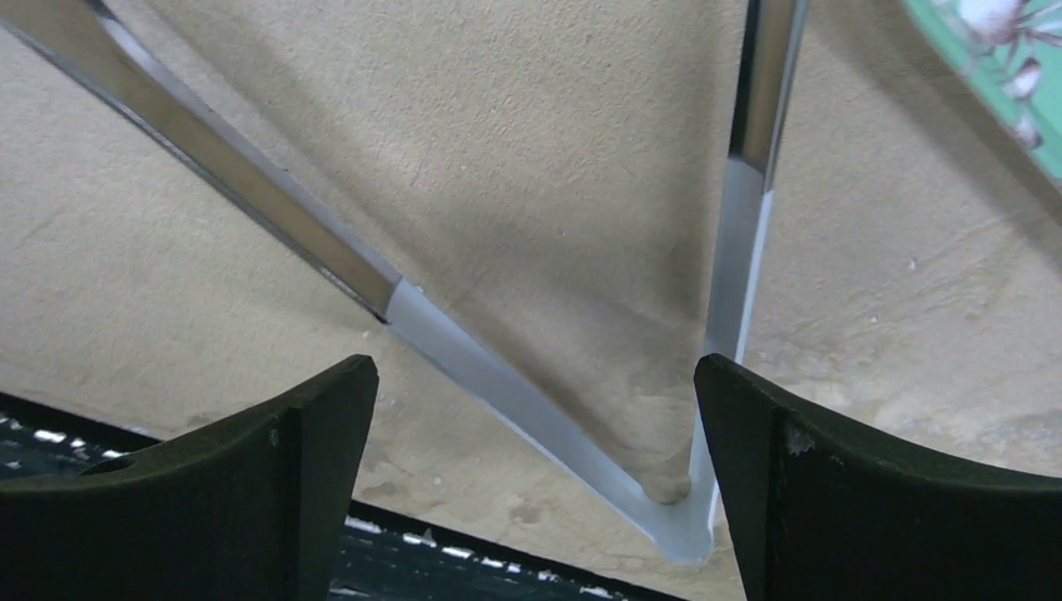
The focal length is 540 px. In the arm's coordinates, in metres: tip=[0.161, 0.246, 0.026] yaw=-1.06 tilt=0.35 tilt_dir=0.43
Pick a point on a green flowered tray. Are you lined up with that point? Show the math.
Green flowered tray: pixel (997, 36)
Going straight down, the gripper lands at: (534, 332)
Error right in the picture ≈ 0.104 m
Error up in the picture ≈ 0.081 m
Picture right, in the arm's axes = (cos(yaw), sin(yaw)) = (cos(-1.06), sin(-1.06)) = (0.489, -0.872)
Picture up, in the arm's axes = (-sin(yaw), cos(yaw)) = (0.872, 0.489)
Move = error right * picture right + error up * picture up = 0.104 * (0.489, -0.872) + 0.081 * (0.872, 0.489) = (0.121, -0.051) m
New position = tip + move = (0.161, 0.246) + (0.121, -0.051) = (0.282, 0.195) m
Length of the move = sqrt(0.121^2 + (-0.051)^2) = 0.131 m
Lined up (within 0.02 m)? 0.131 >= 0.02, so no
